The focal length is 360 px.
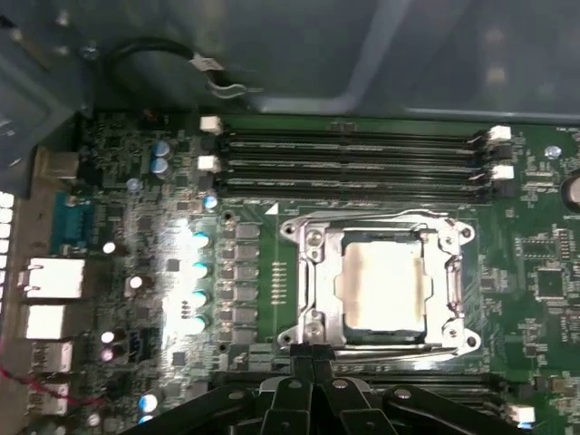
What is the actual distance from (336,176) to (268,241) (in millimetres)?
51

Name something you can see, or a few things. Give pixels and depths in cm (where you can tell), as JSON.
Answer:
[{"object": "black cable", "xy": [163, 49]}, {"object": "cpu", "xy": [381, 286], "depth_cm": 18.0}, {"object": "metal-framed socket", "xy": [312, 271], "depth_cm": 18.3}, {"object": "green motherboard", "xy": [543, 236], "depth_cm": 19.5}]

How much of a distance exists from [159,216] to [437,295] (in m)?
0.15

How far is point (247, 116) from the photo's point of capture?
0.648ft

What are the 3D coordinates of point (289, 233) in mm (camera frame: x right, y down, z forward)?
(0, 6, 191)

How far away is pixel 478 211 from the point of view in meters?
0.20

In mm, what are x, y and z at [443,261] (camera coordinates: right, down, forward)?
(79, 20, 184)

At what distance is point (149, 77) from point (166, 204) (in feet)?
0.21

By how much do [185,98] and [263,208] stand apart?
70 millimetres

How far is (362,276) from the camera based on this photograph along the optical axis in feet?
0.59

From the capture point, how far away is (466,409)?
10.0 cm

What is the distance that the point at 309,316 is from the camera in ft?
0.59

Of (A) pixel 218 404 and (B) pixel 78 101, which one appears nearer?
(A) pixel 218 404

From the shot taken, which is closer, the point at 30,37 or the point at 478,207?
the point at 30,37

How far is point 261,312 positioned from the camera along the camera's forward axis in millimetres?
184

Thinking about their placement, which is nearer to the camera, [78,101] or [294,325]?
[78,101]

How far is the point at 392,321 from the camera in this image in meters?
0.18

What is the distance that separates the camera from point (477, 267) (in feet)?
0.63
